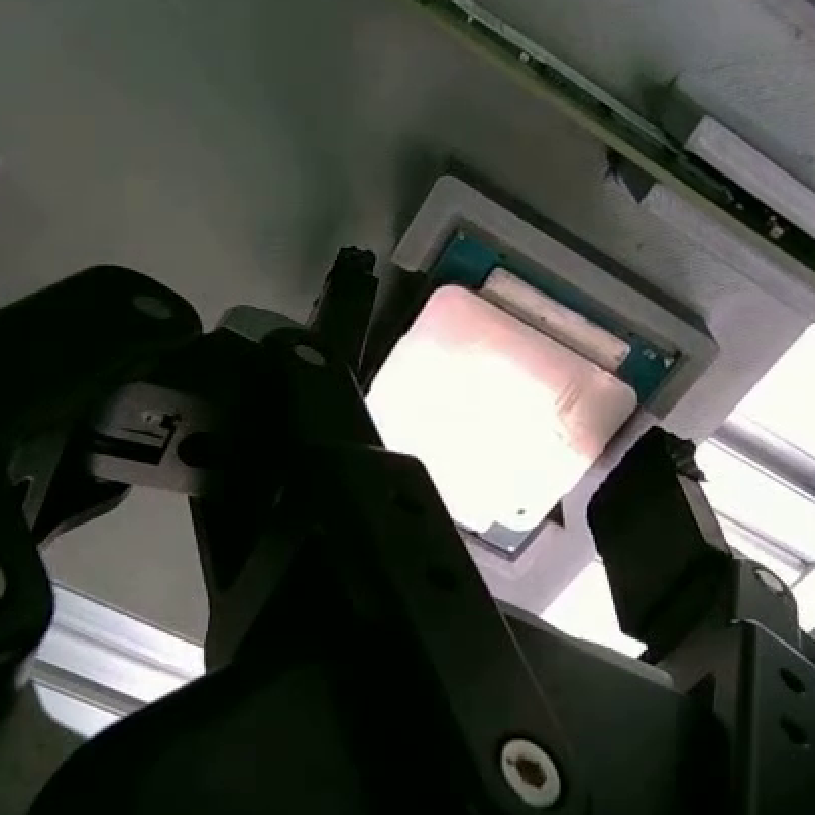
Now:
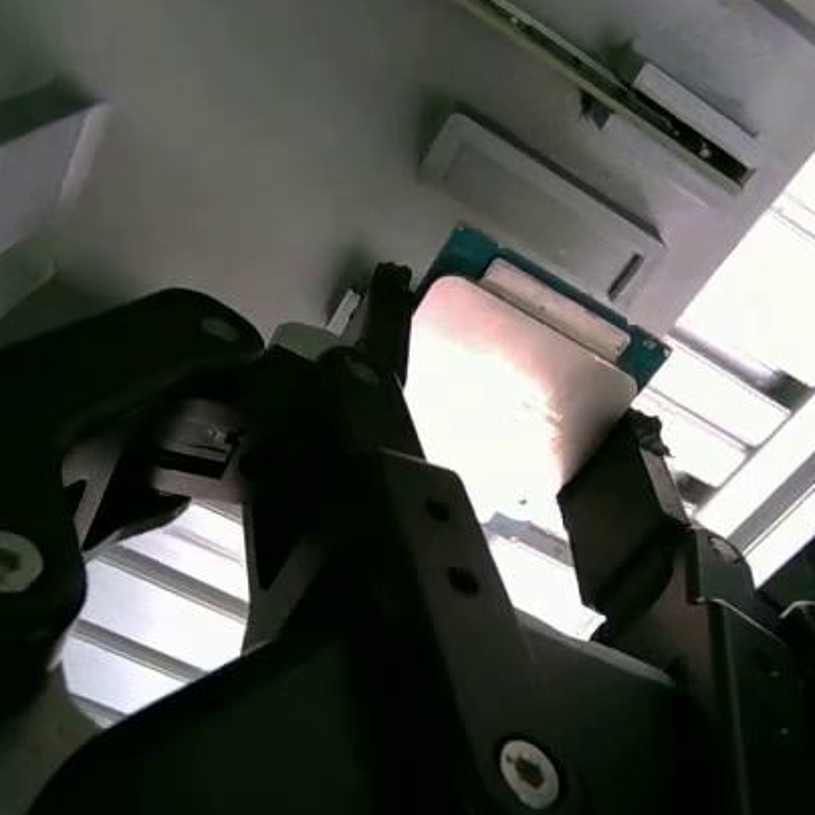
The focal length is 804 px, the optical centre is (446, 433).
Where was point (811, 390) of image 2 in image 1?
out of view
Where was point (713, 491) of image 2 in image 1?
hidden
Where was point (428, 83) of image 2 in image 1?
[409, 134]
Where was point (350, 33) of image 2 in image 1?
[305, 69]
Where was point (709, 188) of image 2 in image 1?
[779, 278]
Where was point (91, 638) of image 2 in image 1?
hidden
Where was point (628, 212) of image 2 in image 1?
[664, 294]
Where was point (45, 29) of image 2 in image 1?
out of view
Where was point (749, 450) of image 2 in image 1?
[803, 565]
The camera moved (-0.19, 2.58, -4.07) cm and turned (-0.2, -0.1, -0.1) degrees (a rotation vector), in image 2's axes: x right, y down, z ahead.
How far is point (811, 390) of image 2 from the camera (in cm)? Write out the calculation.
Same point in image 1: out of view, so can't triangulate
Estimated depth ~ 22.0 cm
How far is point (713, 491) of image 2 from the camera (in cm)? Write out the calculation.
Same point in image 1: hidden, so can't triangulate
Estimated depth ~ 23.9 cm
